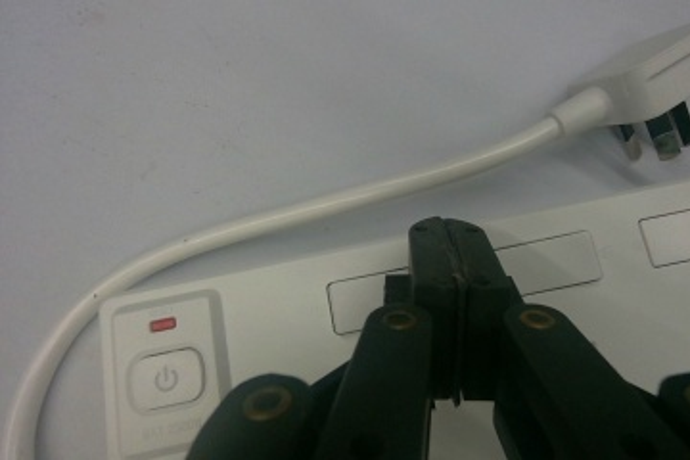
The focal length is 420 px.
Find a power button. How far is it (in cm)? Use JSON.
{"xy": [167, 372], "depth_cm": 10.6}
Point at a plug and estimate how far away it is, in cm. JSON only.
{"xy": [646, 81], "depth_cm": 11.1}
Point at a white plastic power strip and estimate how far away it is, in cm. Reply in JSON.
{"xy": [673, 265], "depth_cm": 11.1}
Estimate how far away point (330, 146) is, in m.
0.147
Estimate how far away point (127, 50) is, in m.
0.156
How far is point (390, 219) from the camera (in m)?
0.141
